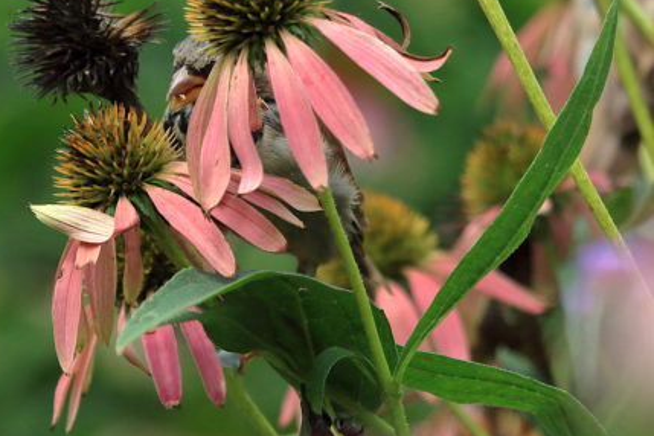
To grasp the pale pink petal seen at column 217, row 144, the gripper must open about 10 millimetres.
To grasp the pink coneflower seen at column 139, row 240, the gripper must open about 72 millimetres.
The length of the pale pink petal seen at column 217, row 144 is about 35 millimetres.
